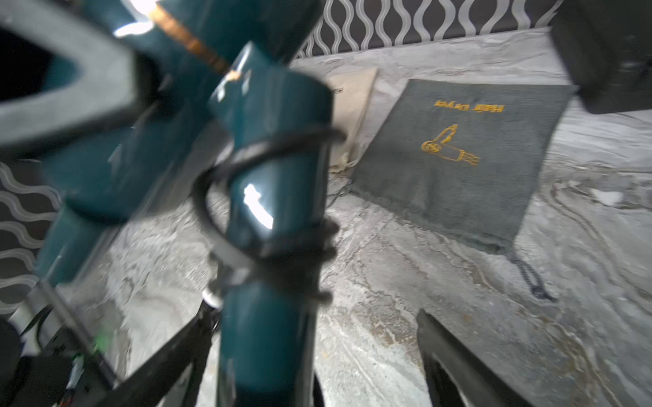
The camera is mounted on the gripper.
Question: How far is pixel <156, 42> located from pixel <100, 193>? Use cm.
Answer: Roughly 6.0 cm in a straight line.

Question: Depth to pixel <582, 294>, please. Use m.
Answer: It's about 0.206 m away.

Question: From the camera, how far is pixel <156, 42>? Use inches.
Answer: Roughly 3.0 in from the viewpoint.

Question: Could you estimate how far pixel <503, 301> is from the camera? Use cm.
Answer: Looks like 22.2 cm.

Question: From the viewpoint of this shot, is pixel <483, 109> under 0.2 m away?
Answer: No

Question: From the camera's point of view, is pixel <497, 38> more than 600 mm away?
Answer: No

